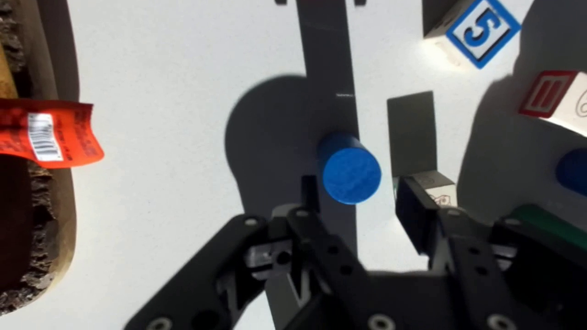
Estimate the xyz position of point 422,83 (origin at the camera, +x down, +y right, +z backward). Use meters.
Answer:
(-0.052, 0.080, -0.213)

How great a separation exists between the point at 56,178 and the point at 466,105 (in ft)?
0.792

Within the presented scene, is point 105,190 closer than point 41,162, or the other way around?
point 41,162

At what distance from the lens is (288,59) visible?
8.18 inches

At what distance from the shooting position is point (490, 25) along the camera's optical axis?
0.177 metres

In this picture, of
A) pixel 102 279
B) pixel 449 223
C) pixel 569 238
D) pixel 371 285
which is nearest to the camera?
pixel 371 285

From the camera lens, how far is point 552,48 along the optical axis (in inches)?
8.21

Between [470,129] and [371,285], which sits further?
[470,129]

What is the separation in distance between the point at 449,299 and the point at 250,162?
6.29 inches

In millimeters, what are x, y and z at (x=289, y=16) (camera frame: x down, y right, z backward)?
(-90, -4, -201)

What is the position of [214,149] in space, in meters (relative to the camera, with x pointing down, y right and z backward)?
(-0.011, -0.054, -0.223)

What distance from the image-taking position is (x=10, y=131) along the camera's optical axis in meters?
0.152

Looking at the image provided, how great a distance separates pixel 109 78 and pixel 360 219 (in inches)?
7.42

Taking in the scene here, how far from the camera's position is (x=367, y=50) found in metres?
0.207

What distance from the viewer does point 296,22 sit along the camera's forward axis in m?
0.202

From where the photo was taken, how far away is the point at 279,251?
0.118 m

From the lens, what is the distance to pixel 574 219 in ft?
0.791

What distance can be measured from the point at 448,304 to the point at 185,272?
0.229 feet

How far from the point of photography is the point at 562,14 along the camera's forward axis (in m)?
0.203

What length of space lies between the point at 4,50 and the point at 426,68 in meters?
0.222

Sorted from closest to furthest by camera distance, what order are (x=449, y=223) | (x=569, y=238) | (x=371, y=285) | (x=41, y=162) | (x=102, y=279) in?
(x=371, y=285) → (x=449, y=223) → (x=41, y=162) → (x=569, y=238) → (x=102, y=279)

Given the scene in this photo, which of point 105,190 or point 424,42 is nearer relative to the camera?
point 424,42
